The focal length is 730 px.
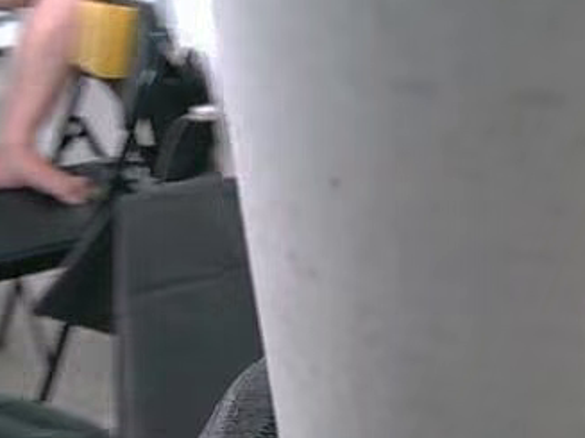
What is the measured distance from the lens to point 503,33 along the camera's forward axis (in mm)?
41

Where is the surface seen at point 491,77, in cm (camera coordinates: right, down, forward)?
(1.2, -0.8, 4.2)

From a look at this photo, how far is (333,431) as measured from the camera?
5.3cm

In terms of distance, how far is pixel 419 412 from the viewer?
0.050 m

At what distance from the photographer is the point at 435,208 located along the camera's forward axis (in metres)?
0.047

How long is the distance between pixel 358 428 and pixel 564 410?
0.015m

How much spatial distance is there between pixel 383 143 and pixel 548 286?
0.015 metres

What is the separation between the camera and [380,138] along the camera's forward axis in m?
0.047

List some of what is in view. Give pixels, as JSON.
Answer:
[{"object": "dark chair", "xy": [22, 224]}]

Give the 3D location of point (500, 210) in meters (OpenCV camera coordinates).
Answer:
(0.014, -0.001, 0.046)

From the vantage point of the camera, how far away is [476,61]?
4.2 cm

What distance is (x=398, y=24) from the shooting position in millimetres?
44

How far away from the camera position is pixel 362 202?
4.9 cm
